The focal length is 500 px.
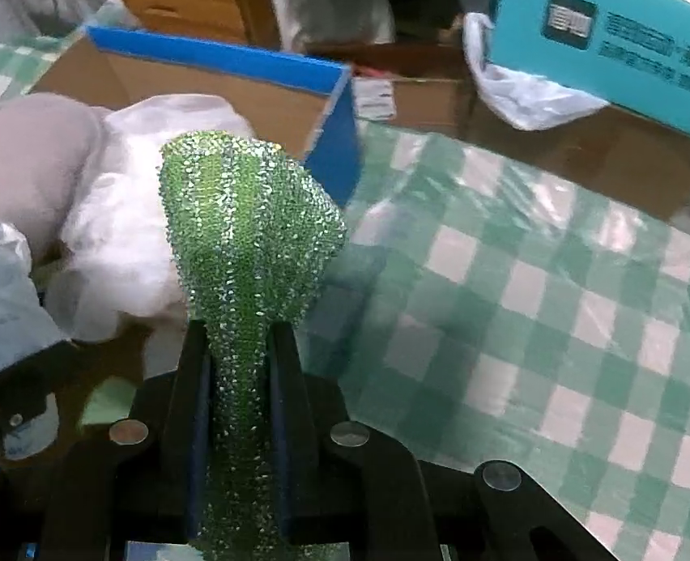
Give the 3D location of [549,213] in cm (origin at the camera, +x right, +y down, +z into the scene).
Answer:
(15.0, -4.3, 34.0)

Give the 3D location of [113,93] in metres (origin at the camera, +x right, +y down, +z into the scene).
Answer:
(-0.193, -0.158, 0.369)

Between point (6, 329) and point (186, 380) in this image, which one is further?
point (6, 329)

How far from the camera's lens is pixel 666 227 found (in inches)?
12.75

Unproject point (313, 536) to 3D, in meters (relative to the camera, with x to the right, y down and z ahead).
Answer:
(-0.003, 0.040, 0.070)

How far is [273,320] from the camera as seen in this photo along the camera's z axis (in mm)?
119

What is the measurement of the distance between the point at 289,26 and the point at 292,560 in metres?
0.77

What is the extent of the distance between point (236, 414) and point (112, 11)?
723mm

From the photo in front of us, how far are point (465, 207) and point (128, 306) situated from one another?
0.23 meters

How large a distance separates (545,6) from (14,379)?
0.51m

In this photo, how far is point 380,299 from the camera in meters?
0.32

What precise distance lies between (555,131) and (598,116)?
6.3 cm

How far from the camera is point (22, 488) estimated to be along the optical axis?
0.210 ft

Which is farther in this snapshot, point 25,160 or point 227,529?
point 25,160

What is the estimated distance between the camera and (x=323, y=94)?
0.29 meters

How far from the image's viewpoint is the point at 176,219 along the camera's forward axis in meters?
0.12

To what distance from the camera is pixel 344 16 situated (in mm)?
740

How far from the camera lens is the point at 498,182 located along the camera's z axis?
34.7 cm

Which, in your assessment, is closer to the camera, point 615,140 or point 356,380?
point 356,380

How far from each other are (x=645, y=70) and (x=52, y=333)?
21.20 inches

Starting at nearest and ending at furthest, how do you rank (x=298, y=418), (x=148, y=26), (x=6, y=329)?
(x=298, y=418) → (x=6, y=329) → (x=148, y=26)

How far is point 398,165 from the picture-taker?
0.36 m

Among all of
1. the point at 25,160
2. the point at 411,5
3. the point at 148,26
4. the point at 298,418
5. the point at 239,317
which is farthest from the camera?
the point at 148,26
